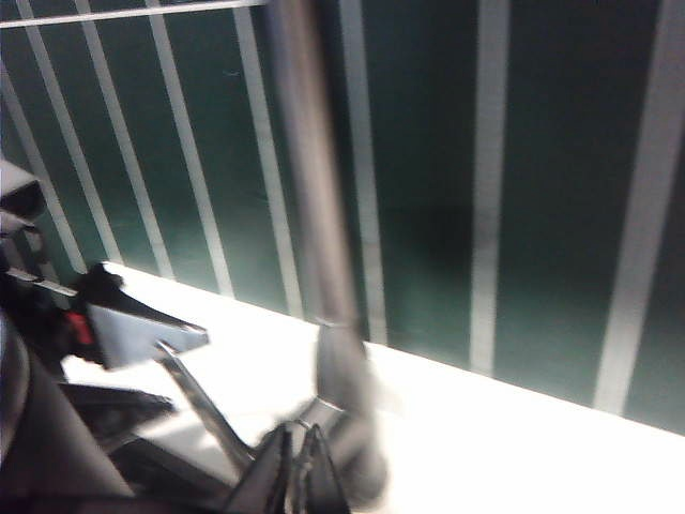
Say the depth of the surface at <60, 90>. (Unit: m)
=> 0.400
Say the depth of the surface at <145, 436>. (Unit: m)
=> 0.378
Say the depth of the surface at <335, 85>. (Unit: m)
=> 0.213
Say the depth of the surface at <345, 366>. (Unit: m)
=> 0.274
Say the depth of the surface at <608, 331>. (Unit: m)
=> 0.265
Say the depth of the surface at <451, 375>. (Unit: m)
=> 0.347
